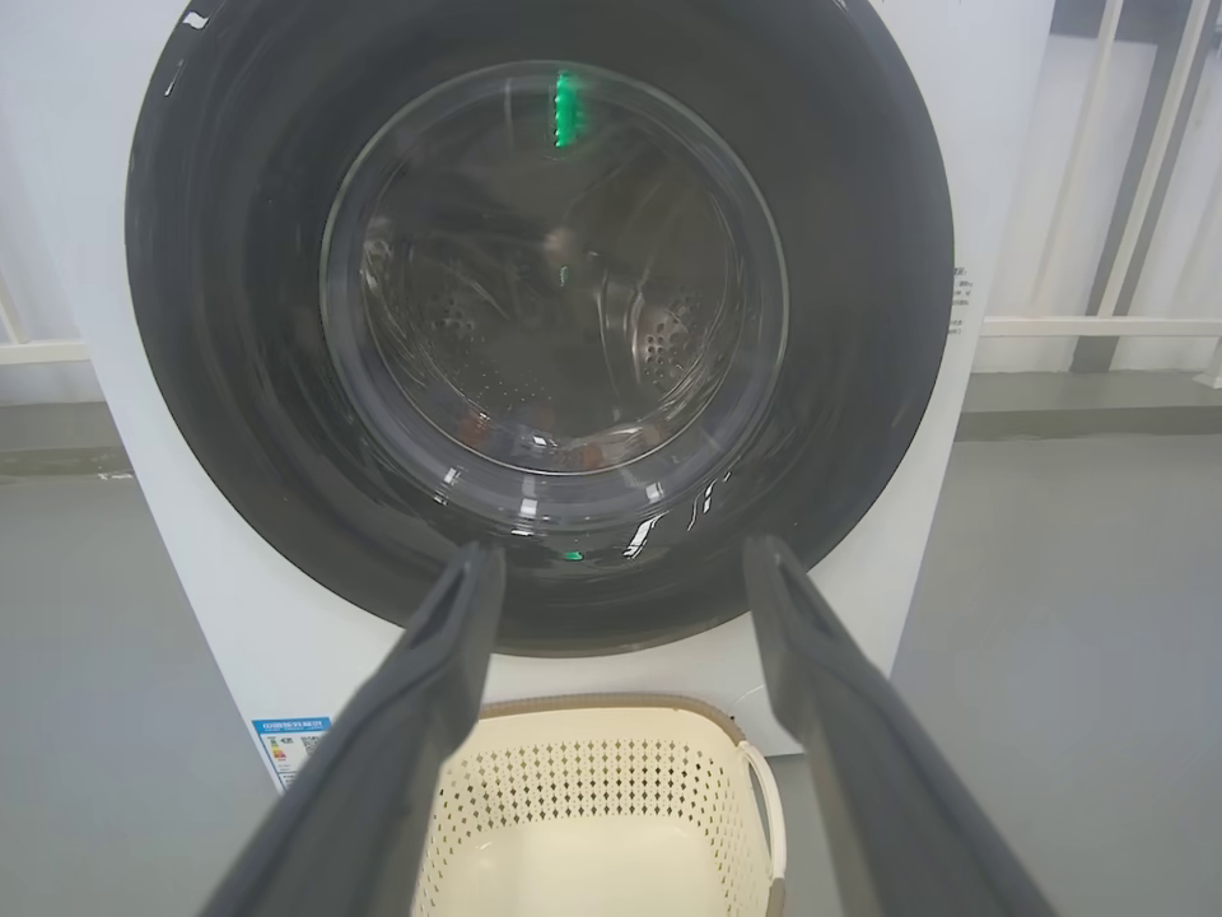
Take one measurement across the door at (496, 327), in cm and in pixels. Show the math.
Real span ≈ 46.4 cm
Edges: (140, 327), (946, 327)
Span in the image = 946 - 140 = 806 px
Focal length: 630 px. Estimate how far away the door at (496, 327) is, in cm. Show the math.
Depth = focal length · real span / span in the image = 630 · 46.4 / 806 = 36.3 cm
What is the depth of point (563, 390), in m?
0.451
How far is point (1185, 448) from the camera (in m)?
1.233
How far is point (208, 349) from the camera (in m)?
0.343
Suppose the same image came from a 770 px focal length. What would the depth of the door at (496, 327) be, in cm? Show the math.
Depth = focal length · real span / span in the image = 770 · 46.4 / 806 = 44.3 cm
